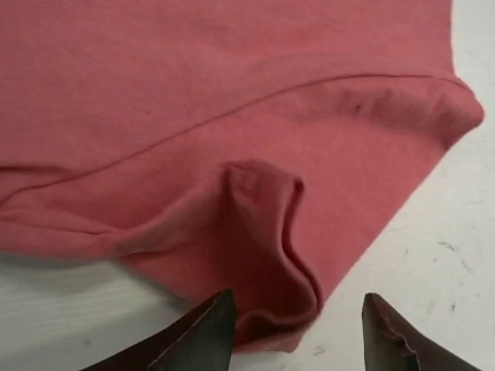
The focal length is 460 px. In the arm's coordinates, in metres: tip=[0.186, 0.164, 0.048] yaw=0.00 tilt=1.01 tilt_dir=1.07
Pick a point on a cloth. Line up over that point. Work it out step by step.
Cloth: pixel (219, 126)
Where the gripper would land: (270, 299)
Gap right in the picture ~ -0.012 m
Gap up in the picture ~ 0.061 m
Picture right, in the arm's axes = (cos(yaw), sin(yaw)) = (cos(0.00), sin(0.00)) = (1.000, 0.000)
Picture up, in the arm's axes = (-sin(yaw), cos(yaw)) = (0.000, 1.000)
Move = gap right * picture right + gap up * picture up = -0.012 * (1.000, 0.000) + 0.061 * (0.000, 1.000) = (-0.012, 0.061) m
Target = tip + move = (0.186, 0.164) + (-0.012, 0.061) = (0.174, 0.225) m
Length of the move = sqrt((-0.012)**2 + 0.061**2) = 0.062 m
Lined up before the move (within 0.02 m)? 0.062 >= 0.02, so no
